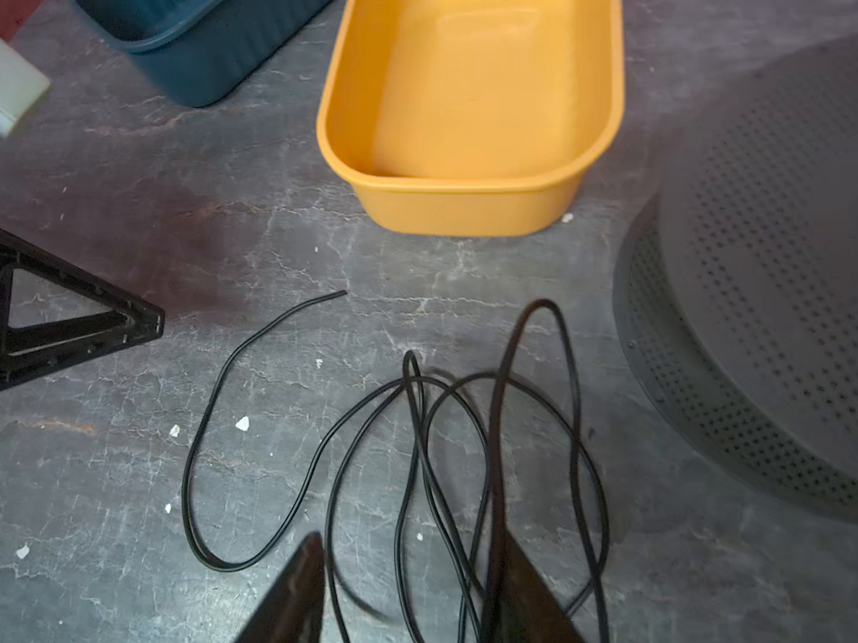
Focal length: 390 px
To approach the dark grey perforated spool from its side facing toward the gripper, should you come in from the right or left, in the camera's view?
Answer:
Left
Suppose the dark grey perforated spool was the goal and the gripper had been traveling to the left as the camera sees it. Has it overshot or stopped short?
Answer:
Overshot
